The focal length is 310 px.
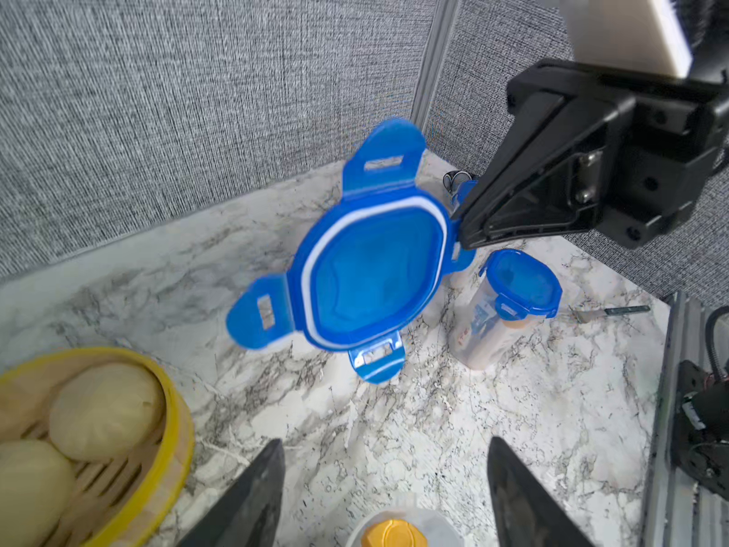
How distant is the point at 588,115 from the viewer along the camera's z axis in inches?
4.89

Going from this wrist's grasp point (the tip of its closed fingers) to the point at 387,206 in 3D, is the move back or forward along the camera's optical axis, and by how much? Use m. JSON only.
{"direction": "forward", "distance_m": 0.024}

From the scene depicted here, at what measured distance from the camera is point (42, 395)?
0.875 ft

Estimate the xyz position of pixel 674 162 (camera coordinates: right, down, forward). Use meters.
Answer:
(0.131, -0.044, 0.123)

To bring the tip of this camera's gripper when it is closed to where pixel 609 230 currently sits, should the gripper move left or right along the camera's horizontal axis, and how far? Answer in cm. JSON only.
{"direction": "right", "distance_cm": 12.2}

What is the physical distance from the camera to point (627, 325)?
0.519 metres

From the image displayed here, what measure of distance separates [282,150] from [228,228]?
217 mm

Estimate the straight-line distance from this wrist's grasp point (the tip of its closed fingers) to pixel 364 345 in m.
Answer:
0.060

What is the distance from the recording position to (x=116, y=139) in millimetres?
423

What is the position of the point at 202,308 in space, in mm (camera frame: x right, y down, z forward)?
(-197, 41, 386)

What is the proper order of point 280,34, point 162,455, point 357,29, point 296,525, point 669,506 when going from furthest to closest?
point 357,29 → point 280,34 → point 669,506 → point 296,525 → point 162,455

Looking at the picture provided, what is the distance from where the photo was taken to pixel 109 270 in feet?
1.288

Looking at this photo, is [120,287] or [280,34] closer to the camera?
[120,287]

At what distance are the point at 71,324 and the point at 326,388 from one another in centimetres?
28.3

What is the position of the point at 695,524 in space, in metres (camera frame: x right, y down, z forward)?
(0.388, 0.276, 0.332)

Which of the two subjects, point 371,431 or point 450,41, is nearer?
point 371,431

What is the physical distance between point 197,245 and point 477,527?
462mm

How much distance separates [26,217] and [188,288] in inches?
8.19

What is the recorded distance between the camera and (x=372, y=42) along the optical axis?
620mm

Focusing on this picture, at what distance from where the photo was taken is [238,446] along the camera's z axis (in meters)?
0.301

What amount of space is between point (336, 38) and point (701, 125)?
595 millimetres

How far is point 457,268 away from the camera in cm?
16.6

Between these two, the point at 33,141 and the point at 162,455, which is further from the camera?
the point at 33,141

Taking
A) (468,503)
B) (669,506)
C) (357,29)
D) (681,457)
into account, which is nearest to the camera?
(468,503)

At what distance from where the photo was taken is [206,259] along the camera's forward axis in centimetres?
43.0

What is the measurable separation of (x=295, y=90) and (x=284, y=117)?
5.0 cm

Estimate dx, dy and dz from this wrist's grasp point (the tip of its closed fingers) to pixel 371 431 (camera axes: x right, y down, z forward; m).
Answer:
(0.004, 0.110, 0.237)
